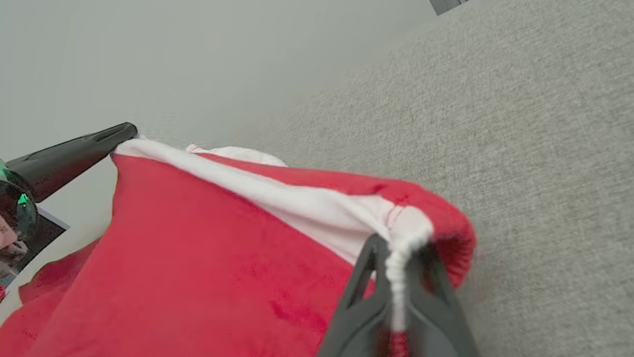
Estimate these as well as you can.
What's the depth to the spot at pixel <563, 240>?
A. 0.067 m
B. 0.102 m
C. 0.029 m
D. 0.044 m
B
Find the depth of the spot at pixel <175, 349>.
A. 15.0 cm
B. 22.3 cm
A
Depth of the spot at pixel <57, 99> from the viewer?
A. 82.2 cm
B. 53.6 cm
A
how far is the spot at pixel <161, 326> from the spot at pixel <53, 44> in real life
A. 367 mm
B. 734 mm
B
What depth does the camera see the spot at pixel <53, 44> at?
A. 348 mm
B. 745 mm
B
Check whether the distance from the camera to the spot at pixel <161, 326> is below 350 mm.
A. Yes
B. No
A
